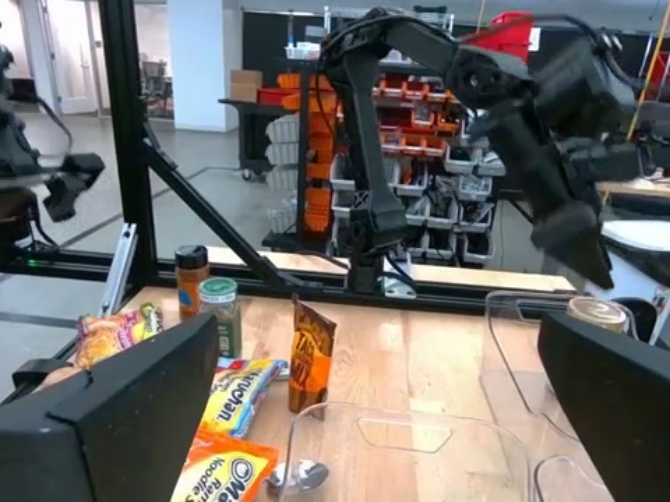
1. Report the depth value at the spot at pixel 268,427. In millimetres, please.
471
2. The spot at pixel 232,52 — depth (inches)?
186.2
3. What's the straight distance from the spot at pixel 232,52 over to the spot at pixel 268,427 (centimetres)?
493.5
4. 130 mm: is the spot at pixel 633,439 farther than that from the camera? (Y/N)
N.
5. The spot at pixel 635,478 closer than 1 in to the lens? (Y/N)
N.
